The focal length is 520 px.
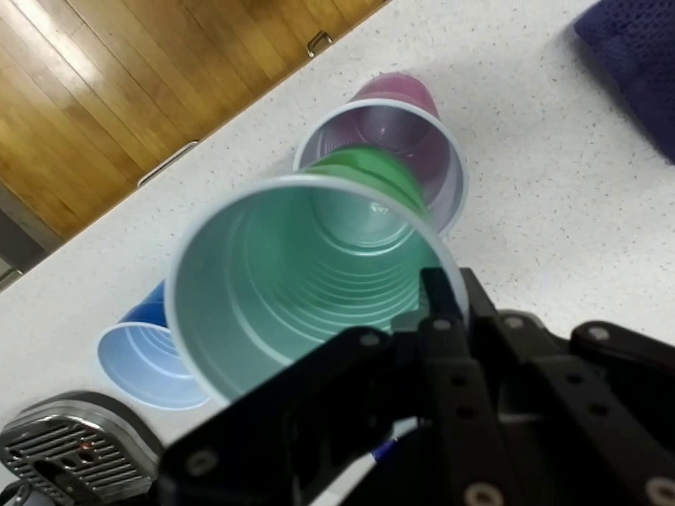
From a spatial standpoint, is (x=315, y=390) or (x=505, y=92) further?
(x=505, y=92)

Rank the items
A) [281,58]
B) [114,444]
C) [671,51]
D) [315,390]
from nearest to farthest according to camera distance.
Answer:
1. [315,390]
2. [671,51]
3. [114,444]
4. [281,58]

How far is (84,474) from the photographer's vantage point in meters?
0.624

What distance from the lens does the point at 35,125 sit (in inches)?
58.48

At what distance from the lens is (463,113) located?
0.364 metres

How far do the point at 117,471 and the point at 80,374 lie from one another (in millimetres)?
124

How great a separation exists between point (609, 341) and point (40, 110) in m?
1.659

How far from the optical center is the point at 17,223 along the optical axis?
1688mm

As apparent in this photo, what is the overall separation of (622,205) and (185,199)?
34.7cm

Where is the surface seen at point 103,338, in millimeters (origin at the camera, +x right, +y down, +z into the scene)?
(-169, 62, 380)

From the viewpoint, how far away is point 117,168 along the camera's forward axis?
150.7 cm

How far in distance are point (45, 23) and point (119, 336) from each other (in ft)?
4.131

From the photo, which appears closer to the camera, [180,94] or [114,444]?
[114,444]

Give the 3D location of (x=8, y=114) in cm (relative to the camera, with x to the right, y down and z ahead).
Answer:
(-92.5, -38.9, 148.4)

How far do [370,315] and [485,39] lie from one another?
214 mm

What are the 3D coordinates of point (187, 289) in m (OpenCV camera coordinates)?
(-0.049, 0.012, 0.170)

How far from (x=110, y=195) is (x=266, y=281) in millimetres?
1503

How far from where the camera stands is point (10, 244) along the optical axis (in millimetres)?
1645

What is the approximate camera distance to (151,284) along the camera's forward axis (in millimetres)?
500

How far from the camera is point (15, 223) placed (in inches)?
66.38

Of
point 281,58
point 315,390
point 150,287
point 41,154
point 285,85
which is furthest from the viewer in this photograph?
point 41,154

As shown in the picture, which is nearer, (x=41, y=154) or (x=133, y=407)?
(x=133, y=407)

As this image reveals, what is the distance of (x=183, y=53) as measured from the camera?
1283 mm
